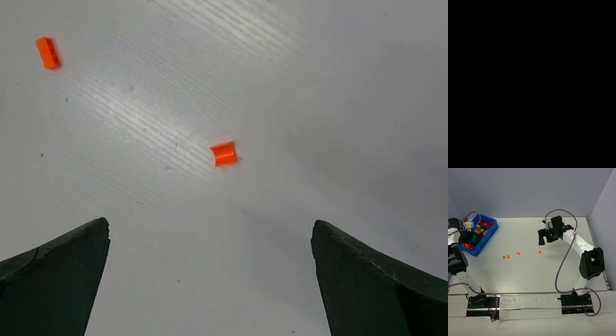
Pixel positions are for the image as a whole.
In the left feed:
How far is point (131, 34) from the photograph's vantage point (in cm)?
27.7

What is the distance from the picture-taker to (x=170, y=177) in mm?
291

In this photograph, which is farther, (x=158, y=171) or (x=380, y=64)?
(x=158, y=171)

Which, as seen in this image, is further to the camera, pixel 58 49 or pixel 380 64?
pixel 58 49

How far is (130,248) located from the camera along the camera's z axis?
0.316m

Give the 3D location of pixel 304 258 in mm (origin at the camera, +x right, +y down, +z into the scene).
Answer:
(63, 71, 273)

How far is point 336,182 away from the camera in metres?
0.256

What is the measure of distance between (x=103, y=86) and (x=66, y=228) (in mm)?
139

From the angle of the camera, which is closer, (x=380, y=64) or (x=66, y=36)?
(x=380, y=64)

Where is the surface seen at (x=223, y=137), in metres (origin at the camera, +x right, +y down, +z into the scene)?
(0.000, -0.023, 0.272)

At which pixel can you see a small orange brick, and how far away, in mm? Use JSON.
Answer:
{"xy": [223, 154], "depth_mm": 270}

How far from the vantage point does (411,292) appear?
7.4 centimetres

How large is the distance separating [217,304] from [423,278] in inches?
9.56

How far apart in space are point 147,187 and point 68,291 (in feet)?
0.625

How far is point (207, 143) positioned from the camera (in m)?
0.277

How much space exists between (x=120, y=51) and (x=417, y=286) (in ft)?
0.875

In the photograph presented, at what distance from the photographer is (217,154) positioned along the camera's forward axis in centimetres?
27.1

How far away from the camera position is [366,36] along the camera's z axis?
0.234 metres
